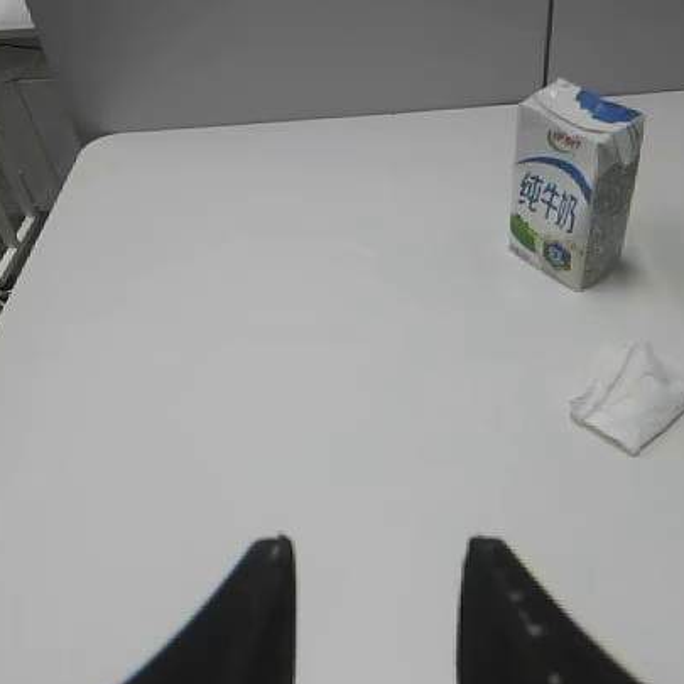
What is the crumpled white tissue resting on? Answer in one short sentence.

The crumpled tissue is resting on a white table.

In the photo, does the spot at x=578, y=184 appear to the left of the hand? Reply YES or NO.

NO

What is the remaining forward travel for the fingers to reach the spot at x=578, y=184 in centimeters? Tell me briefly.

35.6 cm along the approach axis.

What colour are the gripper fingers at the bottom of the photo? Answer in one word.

Black

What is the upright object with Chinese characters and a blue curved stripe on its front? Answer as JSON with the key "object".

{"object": "milk carton"}

